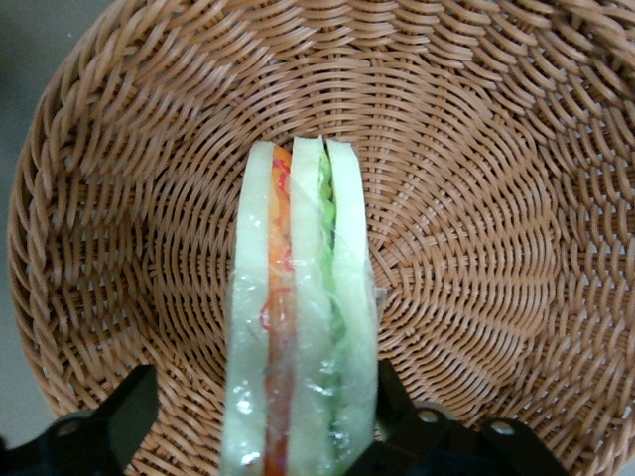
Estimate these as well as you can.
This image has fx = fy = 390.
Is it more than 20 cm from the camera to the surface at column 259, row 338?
no

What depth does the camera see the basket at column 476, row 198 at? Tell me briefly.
The distance between the lens and the basket at column 476, row 198 is 19.2 cm.

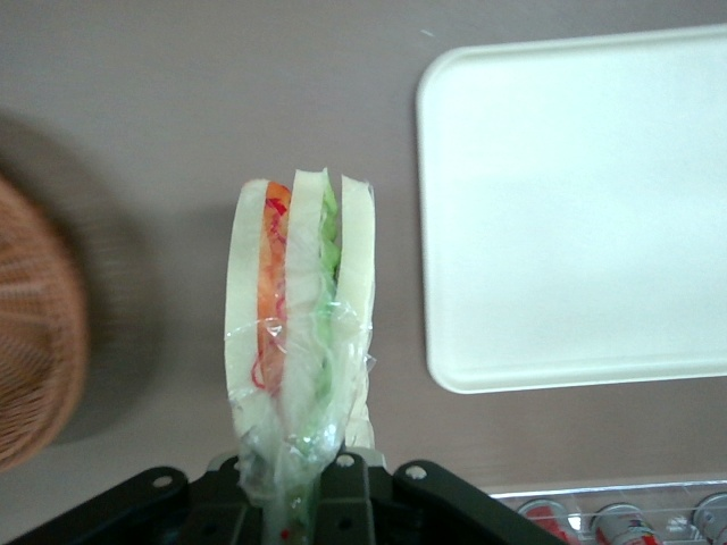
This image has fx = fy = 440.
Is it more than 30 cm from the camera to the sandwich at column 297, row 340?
no

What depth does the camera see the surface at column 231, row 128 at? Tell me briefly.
The distance between the lens and the surface at column 231, row 128 is 32.6 cm.

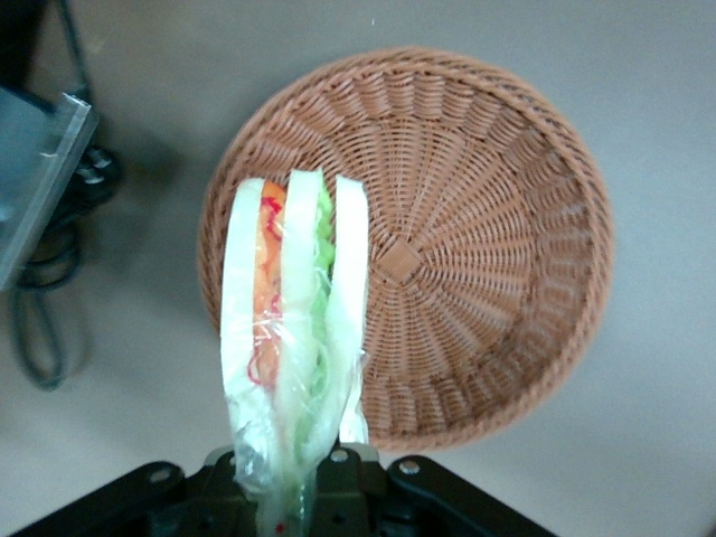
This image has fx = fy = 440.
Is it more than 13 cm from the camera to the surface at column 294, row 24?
yes

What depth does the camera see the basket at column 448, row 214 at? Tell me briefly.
The distance between the lens and the basket at column 448, row 214 is 33.4 cm.

